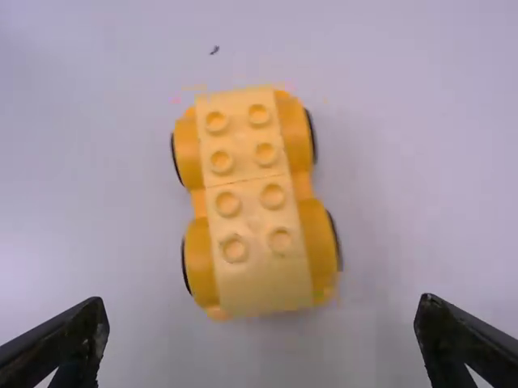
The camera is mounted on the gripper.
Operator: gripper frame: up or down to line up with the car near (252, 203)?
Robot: You'd move up.
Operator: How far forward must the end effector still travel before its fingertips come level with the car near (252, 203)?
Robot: 3cm from the fingertips.
